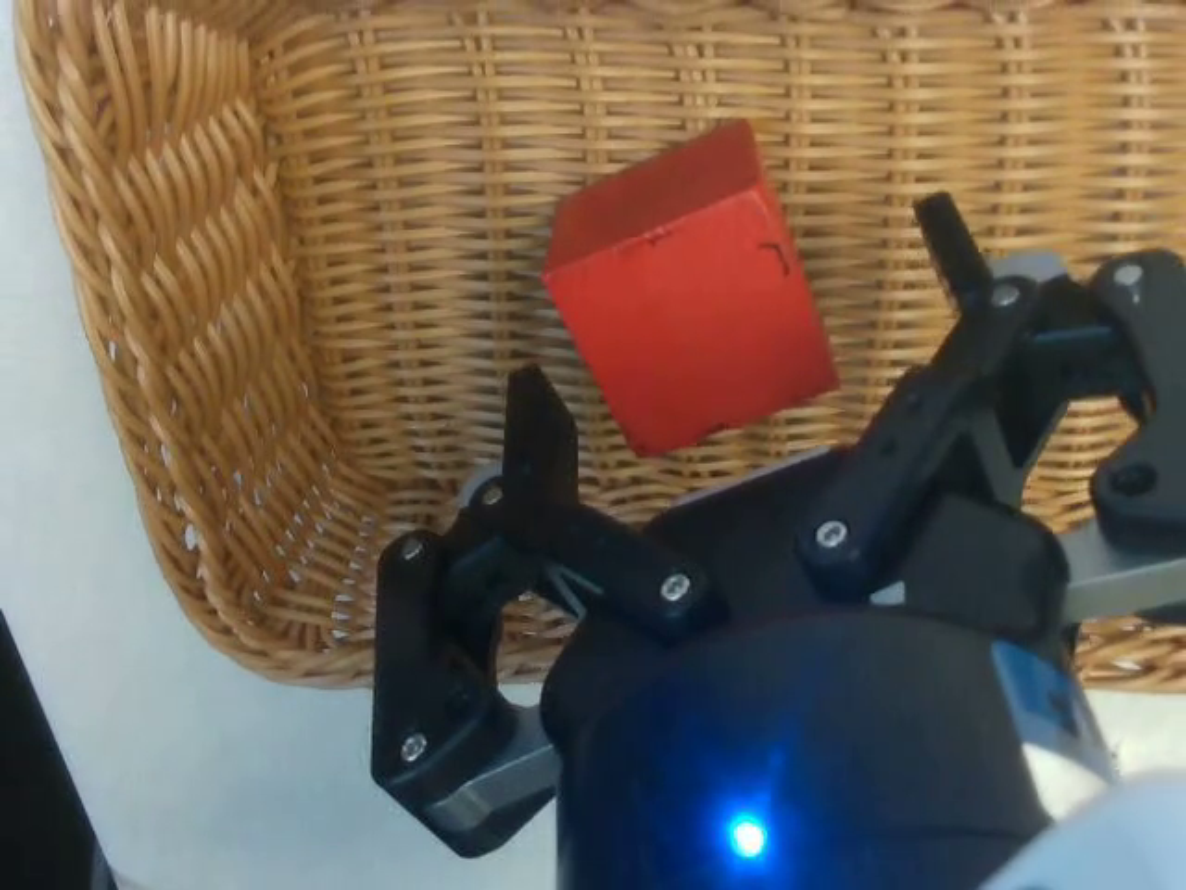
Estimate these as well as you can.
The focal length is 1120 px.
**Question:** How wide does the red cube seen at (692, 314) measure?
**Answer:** ~5.0 centimetres

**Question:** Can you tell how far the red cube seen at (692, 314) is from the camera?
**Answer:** ~23.8 centimetres

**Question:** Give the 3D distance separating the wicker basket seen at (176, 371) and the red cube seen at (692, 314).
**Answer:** ~11.9 centimetres

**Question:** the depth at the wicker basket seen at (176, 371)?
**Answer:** ~26.0 centimetres

